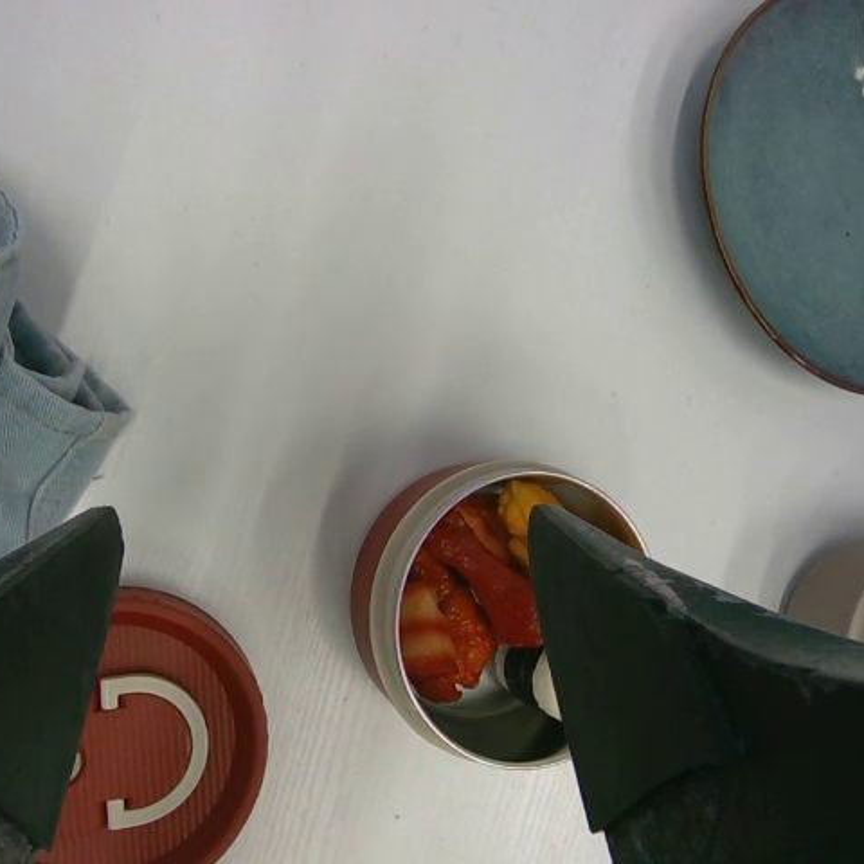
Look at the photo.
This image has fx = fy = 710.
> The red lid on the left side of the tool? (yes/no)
yes
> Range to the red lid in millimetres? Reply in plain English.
About 260 mm.
